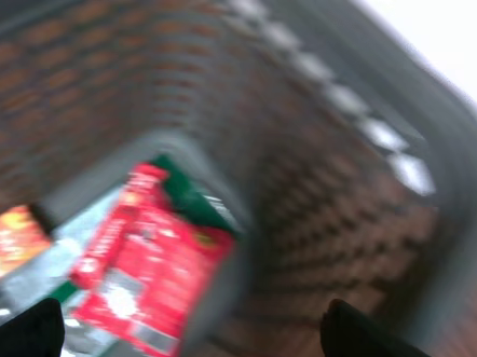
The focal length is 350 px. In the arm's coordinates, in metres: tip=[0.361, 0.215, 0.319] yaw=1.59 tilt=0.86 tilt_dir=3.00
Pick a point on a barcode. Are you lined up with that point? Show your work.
Barcode: at (148, 334)
Spot straight below the gripper: (138, 331)
Gap right in the picture ≈ 0.010 m
Gap up in the picture ≈ -0.003 m
Picture right, in the arm's axes = (cos(yaw), sin(yaw)) = (cos(1.59), sin(1.59)) = (-0.019, 1.000)
Picture up, in the arm's axes = (-sin(yaw), cos(yaw)) = (-1.000, -0.019)
Move = gap right × picture right + gap up × picture up = 0.010 × (-0.019, 1.000) + (-0.003) × (-1.000, -0.019) = (0.003, 0.010) m
Goal = tip + move = (0.361, 0.215) + (0.003, 0.010) = (0.364, 0.225) m
Length of the move = √(0.003² + 0.010²) = 0.010 m
Lined up (within 0.02 m)? 0.010 < 0.02, so yes
